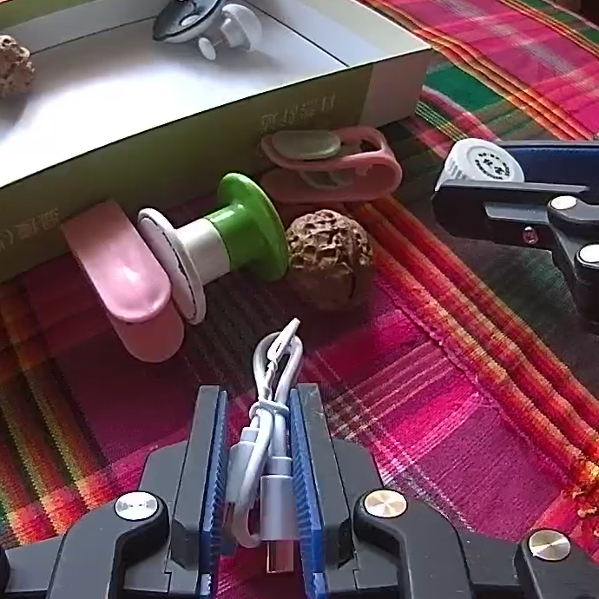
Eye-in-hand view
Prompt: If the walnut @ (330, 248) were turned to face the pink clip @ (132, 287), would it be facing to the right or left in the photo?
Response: left

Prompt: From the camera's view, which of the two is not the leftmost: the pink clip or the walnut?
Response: the walnut

